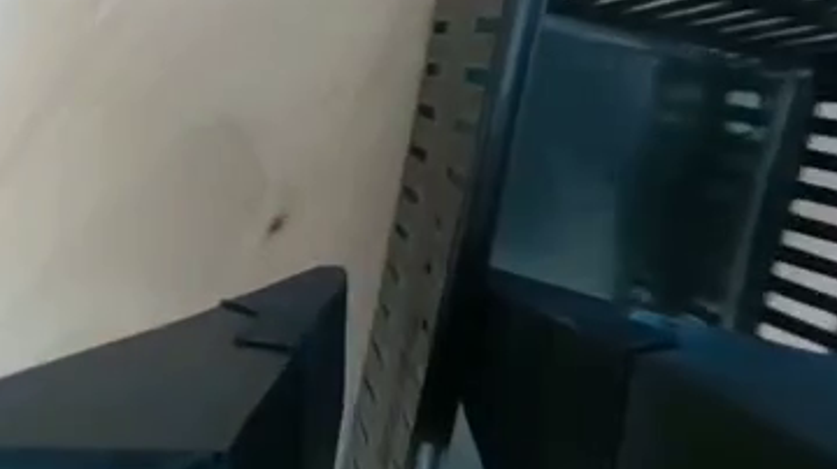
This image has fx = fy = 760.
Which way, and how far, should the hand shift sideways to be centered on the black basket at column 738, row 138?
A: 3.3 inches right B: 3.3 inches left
A
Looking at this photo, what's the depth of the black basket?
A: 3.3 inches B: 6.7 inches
B
